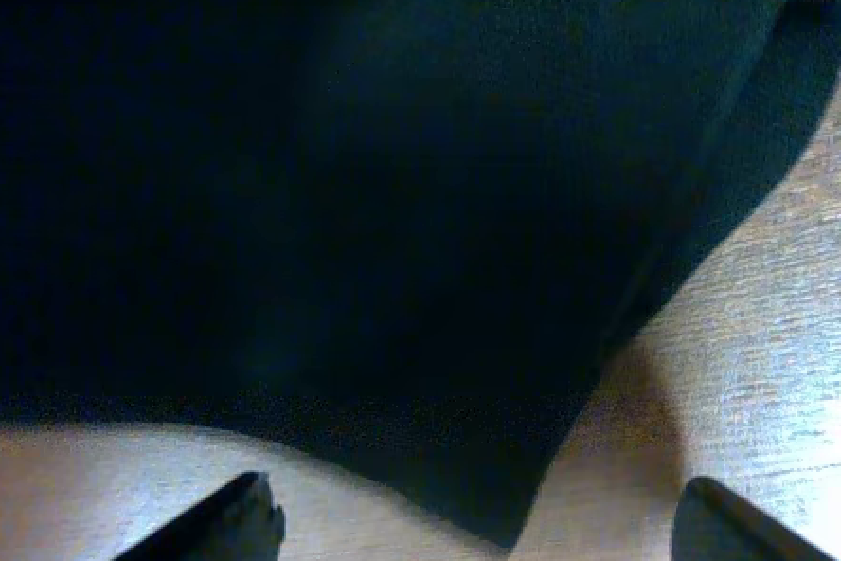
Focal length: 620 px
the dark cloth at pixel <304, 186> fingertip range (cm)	5.8
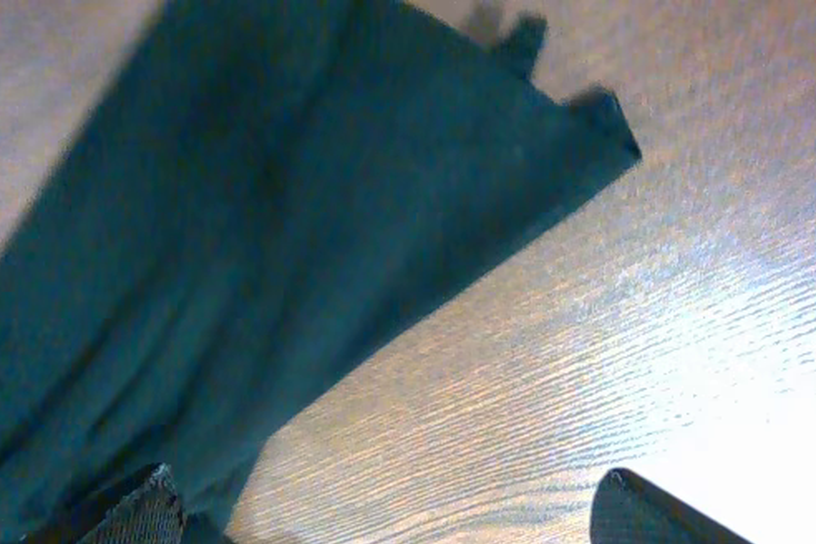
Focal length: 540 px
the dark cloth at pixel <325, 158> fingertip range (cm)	19.5
